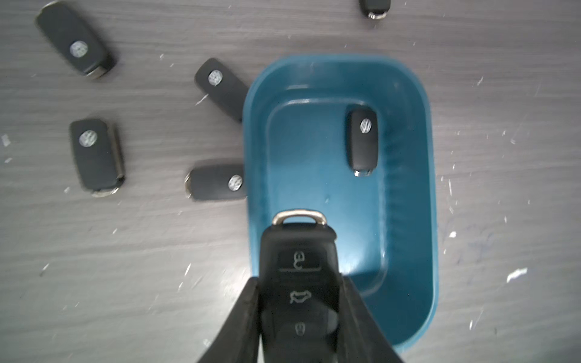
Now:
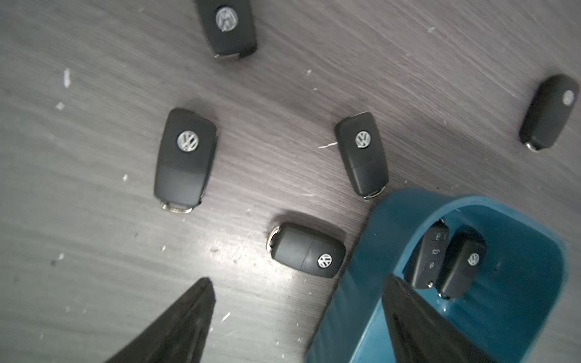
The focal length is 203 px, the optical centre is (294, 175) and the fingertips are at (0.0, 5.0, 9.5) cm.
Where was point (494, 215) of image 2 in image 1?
[329, 72]
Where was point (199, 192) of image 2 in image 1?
[113, 172]
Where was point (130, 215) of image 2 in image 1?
[80, 216]
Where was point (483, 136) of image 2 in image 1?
[330, 31]
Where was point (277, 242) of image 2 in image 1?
[191, 187]
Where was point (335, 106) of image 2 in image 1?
[192, 69]
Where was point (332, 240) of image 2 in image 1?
[234, 166]
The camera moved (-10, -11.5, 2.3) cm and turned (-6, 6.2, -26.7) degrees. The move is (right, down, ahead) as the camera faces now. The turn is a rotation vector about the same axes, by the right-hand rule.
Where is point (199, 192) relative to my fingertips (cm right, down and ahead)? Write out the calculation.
In image 1: (113, 172)
Lens distortion: small
With the camera's turn undone = (113, 172) rotated by (6, -6.2, 26.7) degrees = (93, 51)
Shift in y = 51 - 192 = -141 px
Pixels from centre = 51 - 175 = -124 px
Depth = (focal length × move down - pixels from centre × move ahead) / shift = (203 × (-11.5) - (-124) × 2.3) / (-141) = (-2334.5 - (-285.2)) / (-141) = -2049.3 / (-141) = 14.5 cm
Right of the camera = (x - centre x) × depth / focal length = (199 - 294) × 14.5 / 203 = -6.8 cm
Down from the camera = (y - centre y) × depth / focal length = (192 - 175) × 14.5 / 203 = 1.2 cm
From the fingertips = (right, down, depth) - fingertips = (-6.8, 1.2, 14.5) - (0.0, 5.0, 9.5) = (-6.8, -3.8, 5.0) cm
Is that point where the fingertips would close? no
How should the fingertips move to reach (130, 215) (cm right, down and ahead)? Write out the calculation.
In image 1: (80, 216)
Lens distortion: small
With the camera's turn undone = (80, 216) rotated by (6, -6.2, 26.7) degrees = (35, 79)
Shift in y = 79 - 215 = -136 px
Pixels from centre = 79 - 175 = -96 px
Depth = (focal length × move down - pixels from centre × move ahead) / shift = (203 × (-11.5) - (-96) × 2.3) / (-136) = (-2334.5 - (-220.8)) / (-136) = -2113.7 / (-136) = 15.5 cm
Right of the camera ≈ -12.6 cm
Down from the camera ≈ 2.9 cm
From the fingertips = (right, down, depth) - fingertips = (-12.6, 2.9, 15.5) - (0.0, 5.0, 9.5) = (-12.6, -2.1, 6.0) cm
Is that point where the fingertips would close? no
